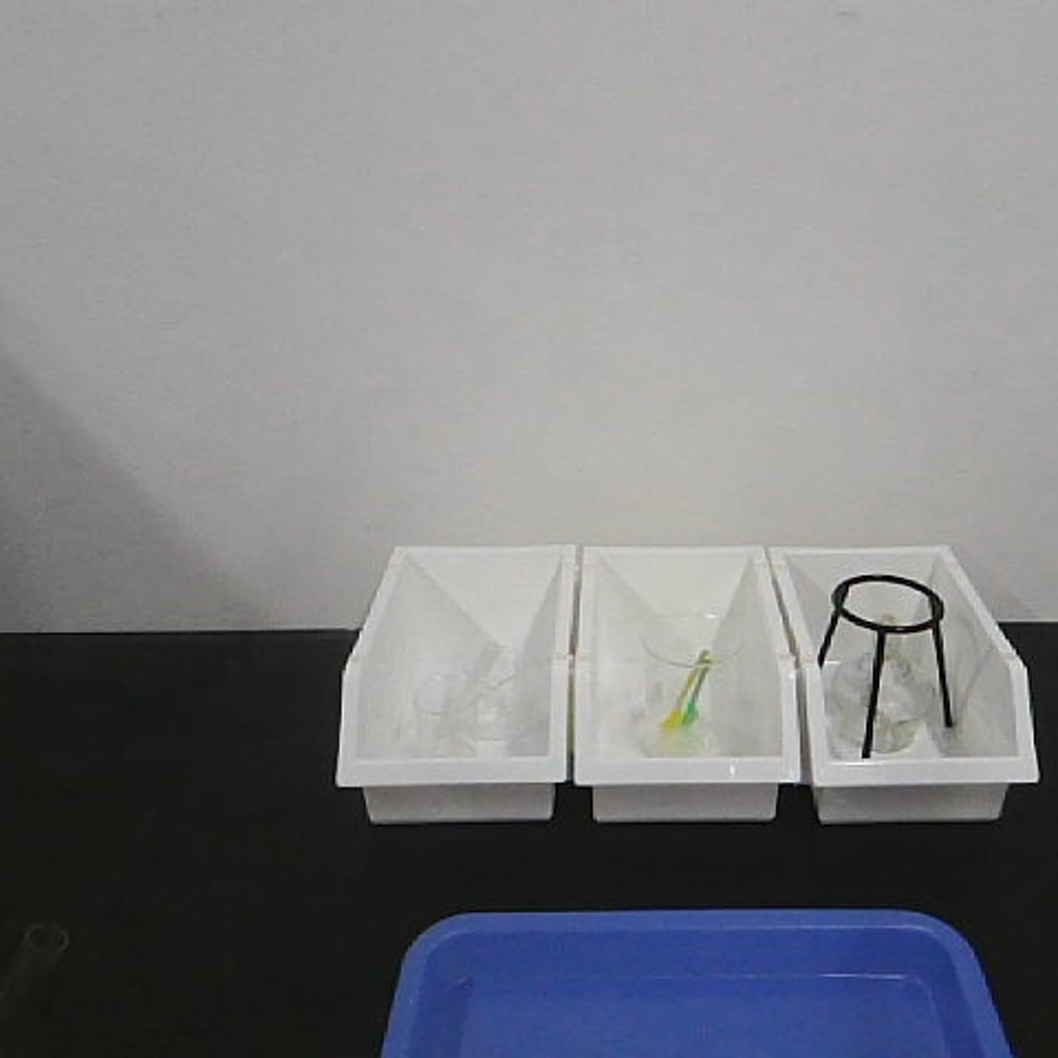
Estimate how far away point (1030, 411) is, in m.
0.942
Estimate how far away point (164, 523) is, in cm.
97.3
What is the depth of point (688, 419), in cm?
93.9
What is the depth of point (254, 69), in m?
0.818
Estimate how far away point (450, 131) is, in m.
0.840
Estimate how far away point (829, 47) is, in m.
0.821
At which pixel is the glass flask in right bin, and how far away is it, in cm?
(904, 717), 85.0 cm
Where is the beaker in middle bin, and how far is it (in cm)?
(679, 668), 93.7 cm
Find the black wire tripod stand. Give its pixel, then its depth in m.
(865, 578), 0.915 m
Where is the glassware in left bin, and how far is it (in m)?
(452, 713), 0.876 m
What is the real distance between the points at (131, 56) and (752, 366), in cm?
53.3
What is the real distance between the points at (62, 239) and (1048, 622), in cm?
92.0
